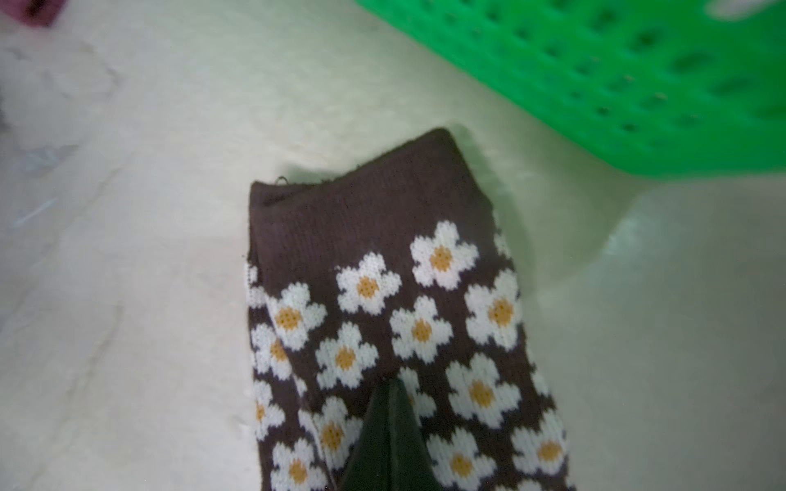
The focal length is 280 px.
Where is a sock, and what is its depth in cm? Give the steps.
Pixel: (383, 292)
Edge pixels: (251, 329), (521, 308)
Apparent size = √((521 - 251)² + (329 - 308)²) = 271 px
Physical size ≈ 9.4 cm
Distance from the camera = focal length · physical size / apparent size = 280 · 9.4 / 271 = 9.7 cm
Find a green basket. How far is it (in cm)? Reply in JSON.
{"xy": [659, 84], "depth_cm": 5.9}
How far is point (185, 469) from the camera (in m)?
0.105
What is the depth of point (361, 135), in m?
0.105
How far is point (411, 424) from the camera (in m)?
0.074
